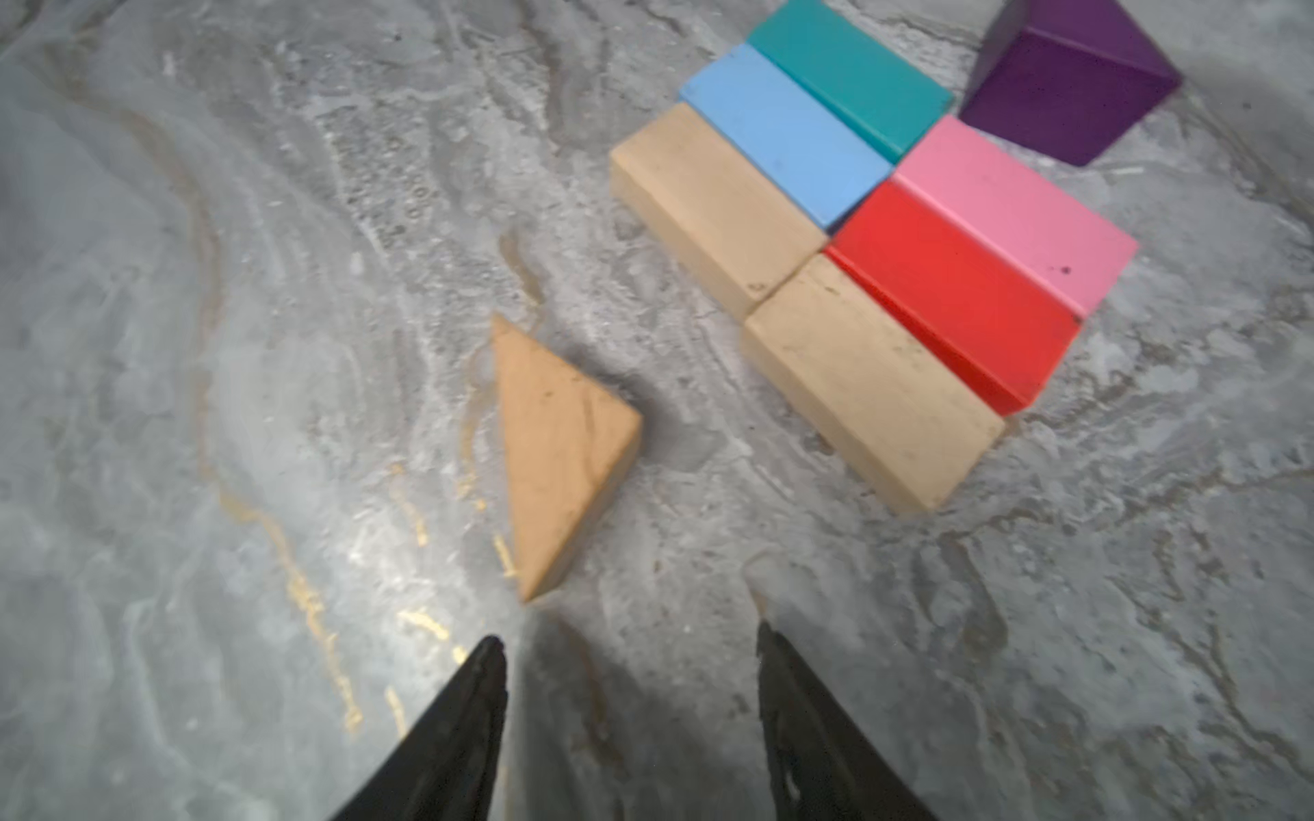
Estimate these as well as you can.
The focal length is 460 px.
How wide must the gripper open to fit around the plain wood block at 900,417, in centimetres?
about 3.3 centimeters
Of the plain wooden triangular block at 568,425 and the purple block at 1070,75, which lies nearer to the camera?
the plain wooden triangular block
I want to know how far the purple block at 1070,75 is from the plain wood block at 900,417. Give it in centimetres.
about 11.3 centimeters
